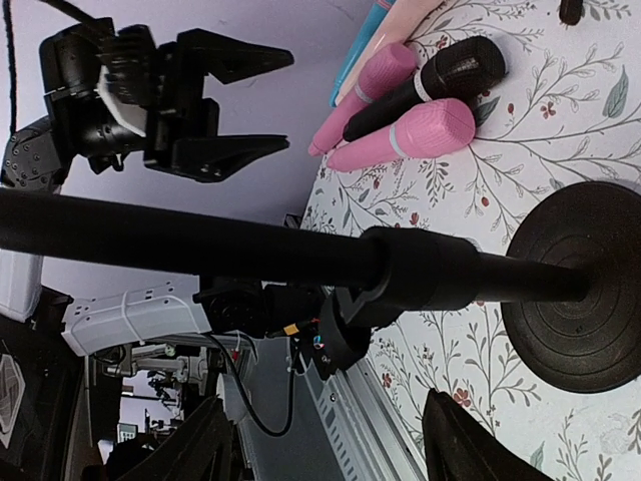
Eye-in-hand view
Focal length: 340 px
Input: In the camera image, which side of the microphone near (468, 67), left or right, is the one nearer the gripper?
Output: Left
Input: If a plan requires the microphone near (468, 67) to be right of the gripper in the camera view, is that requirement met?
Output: Yes
